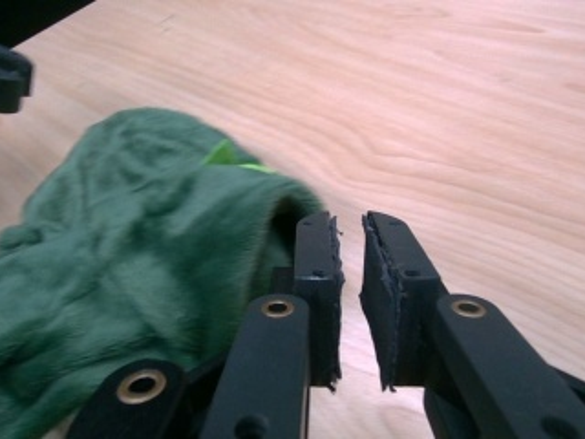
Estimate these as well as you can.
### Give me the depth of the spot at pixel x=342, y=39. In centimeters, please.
Roughly 32.4cm from the viewpoint.

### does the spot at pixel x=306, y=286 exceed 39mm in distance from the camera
yes

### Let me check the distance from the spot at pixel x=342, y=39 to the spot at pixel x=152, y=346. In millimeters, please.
Estimated: 273mm.

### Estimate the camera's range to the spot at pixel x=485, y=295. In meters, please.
Around 0.169m.

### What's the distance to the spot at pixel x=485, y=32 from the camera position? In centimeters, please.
The depth is 28.7cm.

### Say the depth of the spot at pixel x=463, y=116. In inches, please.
Approximately 9.4in.

